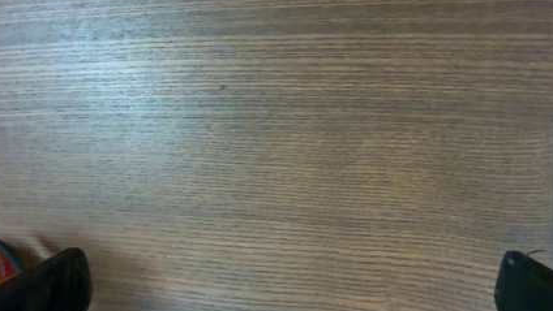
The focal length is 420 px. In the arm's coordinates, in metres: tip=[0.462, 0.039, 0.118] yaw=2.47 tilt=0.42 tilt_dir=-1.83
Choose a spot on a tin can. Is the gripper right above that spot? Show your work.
Tin can: pixel (0, 268)
Where the gripper would land: (337, 173)
Error right in the image ≈ -0.202 m
Error up in the image ≈ -0.067 m
Image right, in the arm's axes = (cos(yaw), sin(yaw)) = (cos(2.47), sin(2.47)) = (-0.783, 0.622)
Image up, in the arm's axes = (-sin(yaw), cos(yaw)) = (-0.622, -0.783)
Move = error right × image right + error up × image up = -0.202 × (-0.783, 0.622) + (-0.067) × (-0.622, -0.783) = (0.200, -0.073) m
Goal = tip + move = (0.462, 0.039) + (0.200, -0.073) = (0.662, -0.034) m
Length of the move = √(0.200² + (-0.073)²) = 0.213 m
Lined up (within 0.02 m)? 0.213 ≥ 0.02, so no
